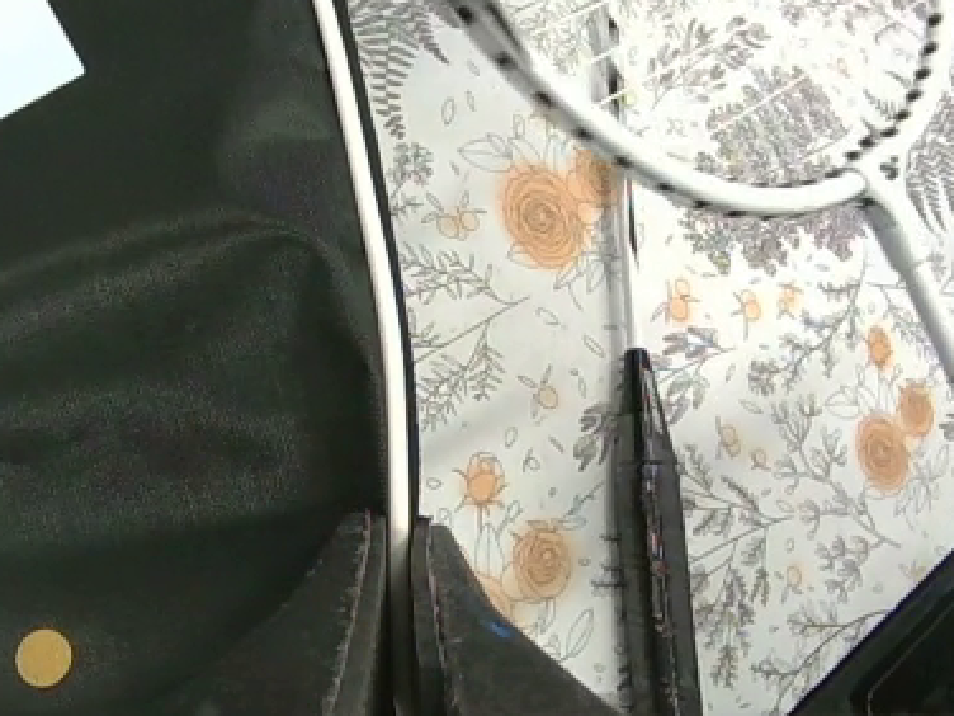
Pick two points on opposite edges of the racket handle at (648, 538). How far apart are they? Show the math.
True size ≈ 2.5 cm
Edge pixels: (617, 541), (682, 535)
Size in the image = √((682 - 617)² + (541 - 535)²) = 65 px
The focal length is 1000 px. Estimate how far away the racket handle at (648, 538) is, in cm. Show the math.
Distance = focal length × true size / size in the image = 1000 × 2.5 / 65 = 38.5 cm
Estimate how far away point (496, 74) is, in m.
0.41
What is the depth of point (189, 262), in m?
0.16
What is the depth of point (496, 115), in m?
0.41
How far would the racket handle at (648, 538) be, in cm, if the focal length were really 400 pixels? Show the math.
Distance = focal length × true size / size in the image = 400 × 2.5 / 65 = 15.4 cm
